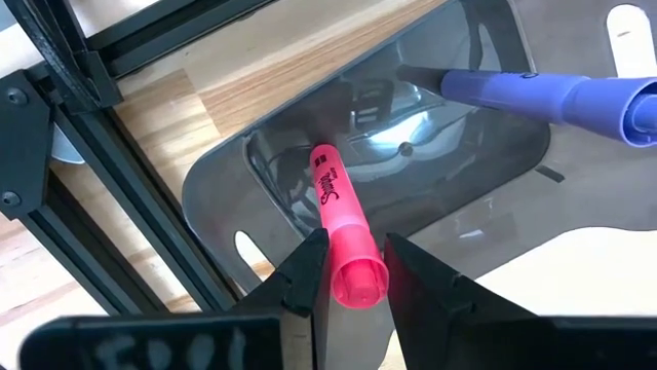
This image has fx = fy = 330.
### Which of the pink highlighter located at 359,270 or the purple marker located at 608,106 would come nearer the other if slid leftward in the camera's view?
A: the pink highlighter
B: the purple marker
B: the purple marker

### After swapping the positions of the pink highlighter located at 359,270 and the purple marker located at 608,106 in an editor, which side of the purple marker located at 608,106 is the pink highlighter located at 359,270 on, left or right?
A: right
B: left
A: right

